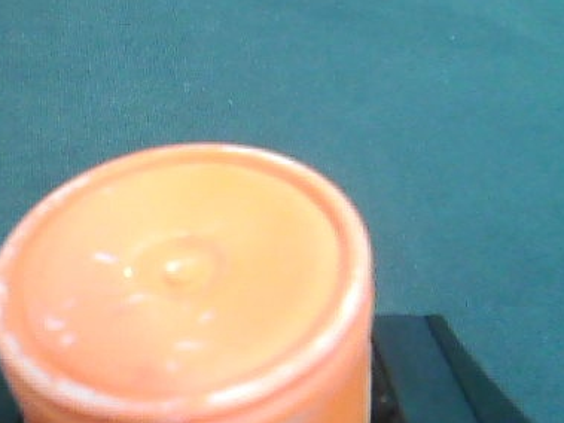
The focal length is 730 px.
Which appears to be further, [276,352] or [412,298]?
[412,298]

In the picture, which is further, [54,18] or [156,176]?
[54,18]

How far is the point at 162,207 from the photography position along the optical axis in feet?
0.300

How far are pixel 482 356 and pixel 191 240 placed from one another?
0.410 metres

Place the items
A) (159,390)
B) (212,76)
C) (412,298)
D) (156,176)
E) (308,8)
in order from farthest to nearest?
(308,8), (212,76), (412,298), (156,176), (159,390)

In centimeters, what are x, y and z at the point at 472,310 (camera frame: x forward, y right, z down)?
(48.8, 11.9, 6.2)

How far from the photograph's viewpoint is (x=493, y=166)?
56.2cm

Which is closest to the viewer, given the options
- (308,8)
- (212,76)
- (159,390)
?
(159,390)

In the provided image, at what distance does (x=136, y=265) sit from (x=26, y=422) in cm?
2.1

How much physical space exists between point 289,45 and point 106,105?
16.4cm

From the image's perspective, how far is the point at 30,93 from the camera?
0.540m

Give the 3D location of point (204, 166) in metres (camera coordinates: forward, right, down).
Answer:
(0.096, -0.010, -0.006)

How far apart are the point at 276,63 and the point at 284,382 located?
0.536 meters

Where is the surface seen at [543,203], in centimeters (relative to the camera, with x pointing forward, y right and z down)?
(54.8, 18.4, -0.7)

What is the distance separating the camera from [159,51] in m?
0.583

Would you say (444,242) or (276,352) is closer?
(276,352)

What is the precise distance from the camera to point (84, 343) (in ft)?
0.253

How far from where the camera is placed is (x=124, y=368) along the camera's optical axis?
0.075 meters

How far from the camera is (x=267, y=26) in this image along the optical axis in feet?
2.027

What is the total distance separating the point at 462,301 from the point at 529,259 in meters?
0.062

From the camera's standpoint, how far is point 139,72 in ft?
1.860

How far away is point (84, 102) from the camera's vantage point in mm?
542

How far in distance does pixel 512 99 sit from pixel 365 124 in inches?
5.05
